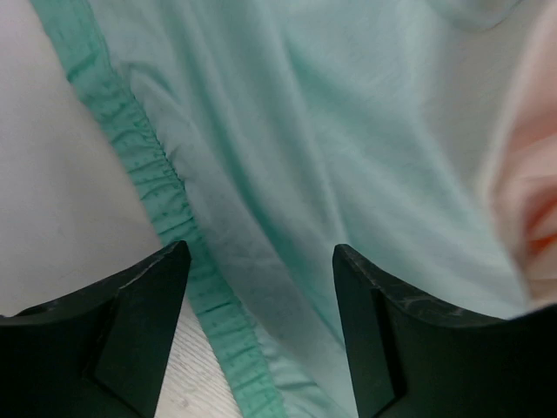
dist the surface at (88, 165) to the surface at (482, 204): 195 mm
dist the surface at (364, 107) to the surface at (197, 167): 89 mm
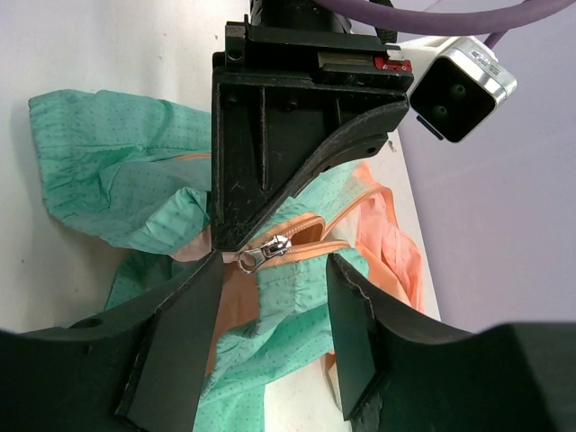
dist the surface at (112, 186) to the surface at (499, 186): 641 mm
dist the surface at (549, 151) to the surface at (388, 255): 332 mm
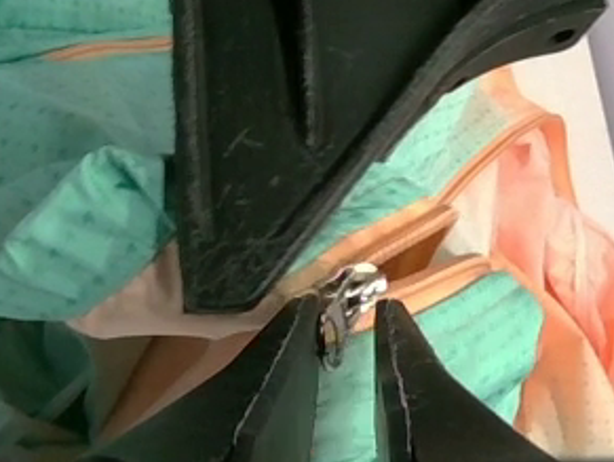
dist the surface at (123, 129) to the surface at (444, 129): 195 mm
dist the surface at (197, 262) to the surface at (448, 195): 259 mm
